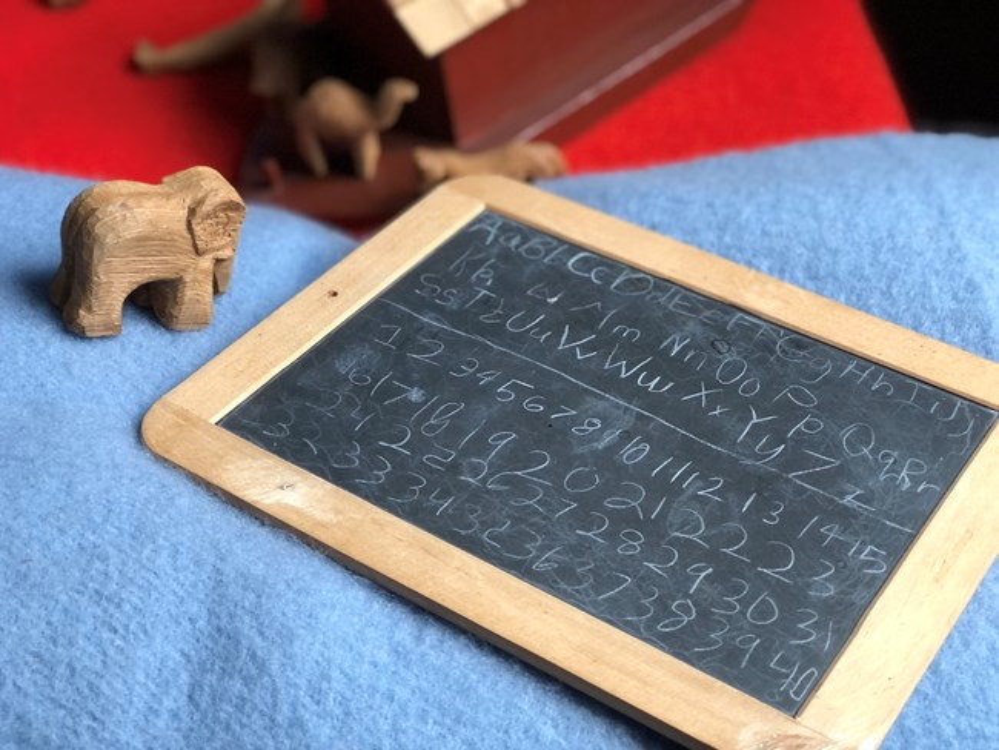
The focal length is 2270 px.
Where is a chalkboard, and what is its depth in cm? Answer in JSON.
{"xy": [626, 451], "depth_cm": 64.9}
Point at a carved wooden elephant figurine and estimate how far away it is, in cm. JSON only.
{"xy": [148, 251], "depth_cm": 67.2}
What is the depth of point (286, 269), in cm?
73.7
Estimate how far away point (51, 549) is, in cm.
62.2
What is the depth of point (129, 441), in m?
0.66
